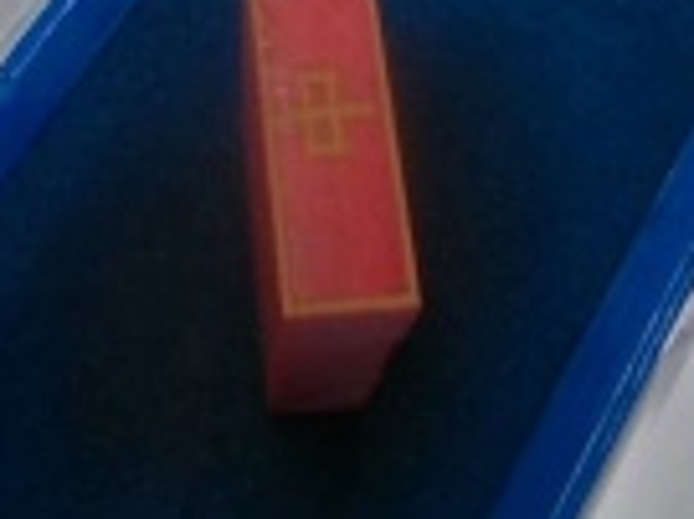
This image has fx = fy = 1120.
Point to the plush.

Can't see any plush.

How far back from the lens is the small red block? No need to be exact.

10 cm.

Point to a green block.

Green block not found.

